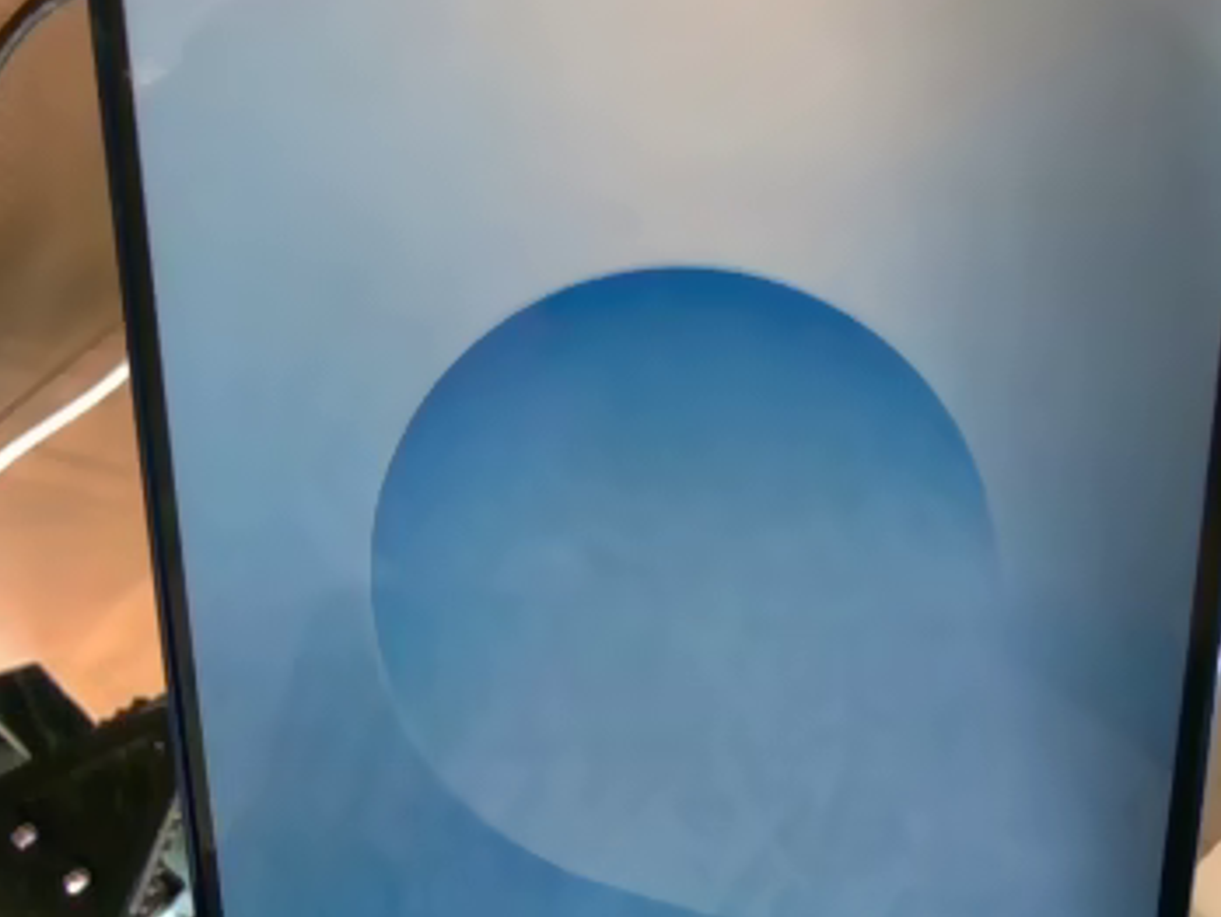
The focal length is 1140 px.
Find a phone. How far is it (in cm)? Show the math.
Pixel: (690, 306)
Edge pixels: (166, 616), (1219, 616)
Size in pixels = 1219 - 166 = 1053 px
Real size: about 7.7 cm
Depth = focal length * real size / size in pixels = 1140 * 7.7 / 1053 = 8.3 cm
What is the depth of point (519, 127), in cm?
7.5
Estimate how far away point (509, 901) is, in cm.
8.8
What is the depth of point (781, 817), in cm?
8.6
